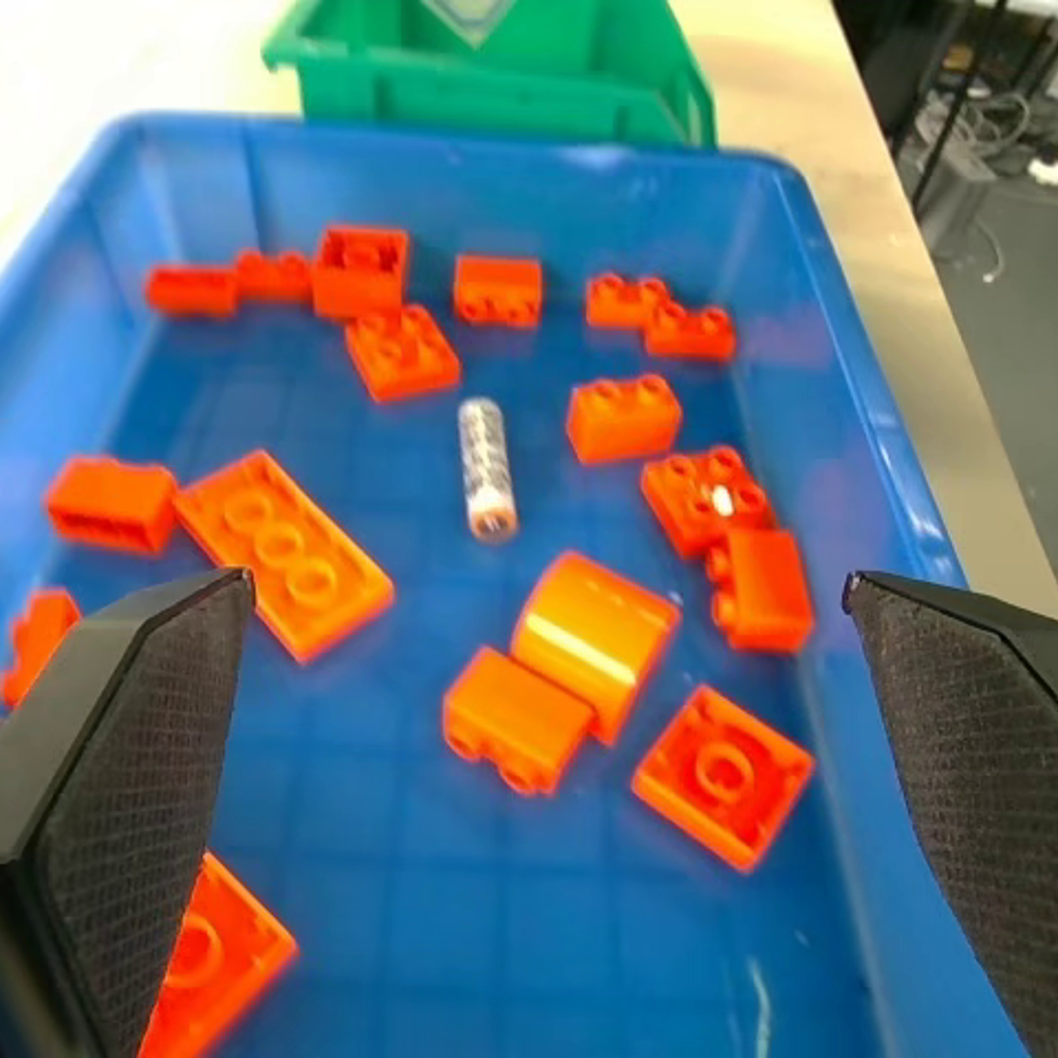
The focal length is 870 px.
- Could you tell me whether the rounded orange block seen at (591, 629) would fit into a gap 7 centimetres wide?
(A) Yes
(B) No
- (A) Yes
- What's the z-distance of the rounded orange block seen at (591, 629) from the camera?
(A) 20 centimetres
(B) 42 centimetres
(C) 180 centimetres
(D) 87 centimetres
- (A) 20 centimetres
